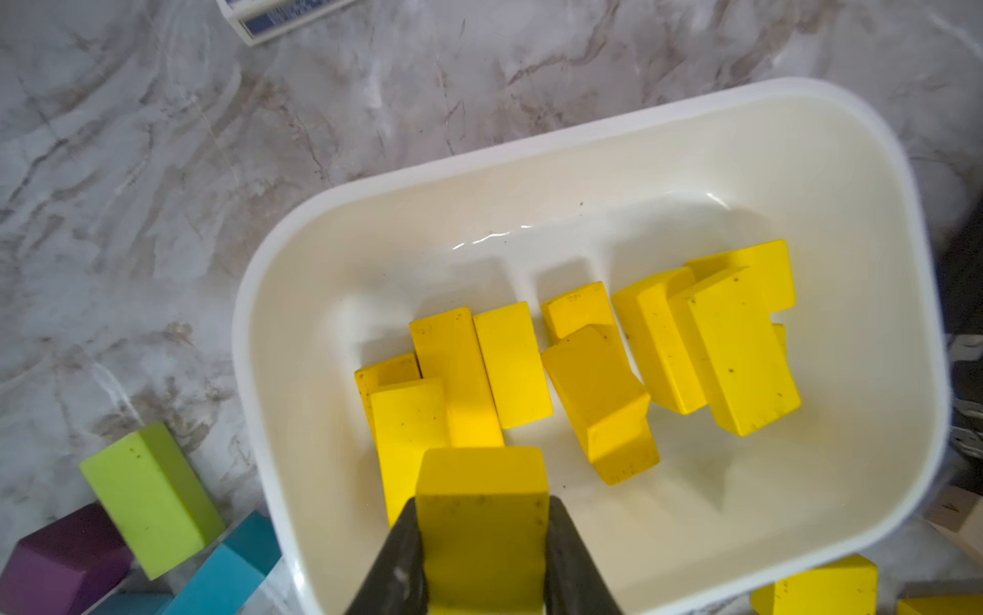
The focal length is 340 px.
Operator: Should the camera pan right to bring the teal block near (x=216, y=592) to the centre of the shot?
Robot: no
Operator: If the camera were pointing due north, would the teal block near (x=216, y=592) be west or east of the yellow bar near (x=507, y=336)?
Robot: west
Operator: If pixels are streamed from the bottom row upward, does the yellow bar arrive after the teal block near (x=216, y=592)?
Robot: yes
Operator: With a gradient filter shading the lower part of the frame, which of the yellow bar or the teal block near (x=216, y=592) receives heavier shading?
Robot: the teal block
